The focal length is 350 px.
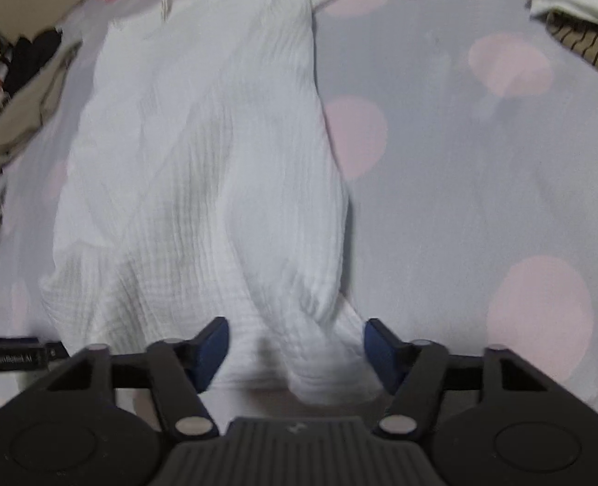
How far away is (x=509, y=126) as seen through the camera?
0.186 meters

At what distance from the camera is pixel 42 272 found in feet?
1.102

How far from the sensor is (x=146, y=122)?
0.342 metres

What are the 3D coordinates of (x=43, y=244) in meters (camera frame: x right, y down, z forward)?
(-0.325, 0.002, 0.354)

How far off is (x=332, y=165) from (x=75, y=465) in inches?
8.25

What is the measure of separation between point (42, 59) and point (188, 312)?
3.385ft

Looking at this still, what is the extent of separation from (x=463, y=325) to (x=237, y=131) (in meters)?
0.211

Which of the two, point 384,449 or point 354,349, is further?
point 354,349

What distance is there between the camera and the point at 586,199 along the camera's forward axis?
0.499ft

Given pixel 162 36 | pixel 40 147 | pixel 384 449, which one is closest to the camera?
pixel 384 449

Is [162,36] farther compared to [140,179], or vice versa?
[162,36]

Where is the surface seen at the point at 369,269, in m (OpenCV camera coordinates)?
(0.040, 0.015, 0.191)

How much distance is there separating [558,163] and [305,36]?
0.240 meters

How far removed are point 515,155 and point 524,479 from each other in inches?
7.72

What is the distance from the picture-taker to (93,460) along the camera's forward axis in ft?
0.135

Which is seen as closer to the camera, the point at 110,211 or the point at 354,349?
the point at 354,349

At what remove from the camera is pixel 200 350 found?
0.330 feet

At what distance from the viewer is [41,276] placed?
33.3 cm

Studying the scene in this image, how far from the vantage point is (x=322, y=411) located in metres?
0.172

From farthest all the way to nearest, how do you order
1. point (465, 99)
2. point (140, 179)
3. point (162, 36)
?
point (162, 36)
point (140, 179)
point (465, 99)

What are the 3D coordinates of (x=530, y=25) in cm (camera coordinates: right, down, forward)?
(20.0, -18.9, 20.4)

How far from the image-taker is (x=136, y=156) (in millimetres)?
324

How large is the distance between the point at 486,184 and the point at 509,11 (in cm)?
19.5
